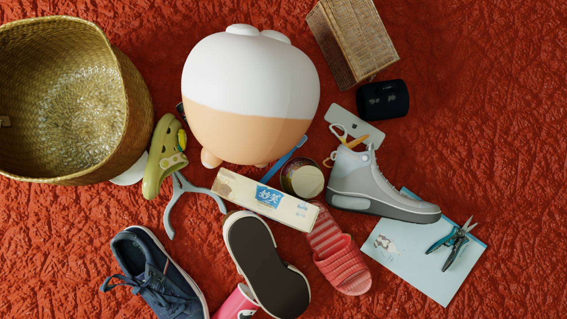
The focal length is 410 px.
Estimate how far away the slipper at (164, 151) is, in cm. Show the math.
Edges: (171, 113), (151, 199)
Actual size parallel to the image plane ≈ 18.4 cm
Size in pixels = √((171 - 151)² + (199 - 113)²) = 88 px
Distance = focal length · actual size / size in pixels = 410 · 18.4 / 88 = 85.7 cm
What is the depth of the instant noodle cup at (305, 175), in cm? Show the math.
Edges: (279, 178), (324, 178)
Actual size parallel to the image plane ≈ 9.6 cm
Size in pixels = 324 - 279 = 45 px
Distance = focal length · actual size / size in pixels = 410 · 9.6 / 45 = 87.5 cm
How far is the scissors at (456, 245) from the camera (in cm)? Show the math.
Edges: (472, 215), (442, 271)
Actual size parallel to the image plane ≈ 14.8 cm
Size in pixels = √((472 - 442)² + (271 - 215)²) = 64 px
Distance = focal length · actual size / size in pixels = 410 · 14.8 / 64 = 94.8 cm
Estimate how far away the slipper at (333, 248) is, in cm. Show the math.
Edges: (309, 201), (365, 292)
Actual size parallel to the image plane ≈ 24.2 cm
Size in pixels = √((365 - 309)² + (292 - 201)²) = 107 px
Distance = focal length · actual size / size in pixels = 410 · 24.2 / 107 = 92.7 cm
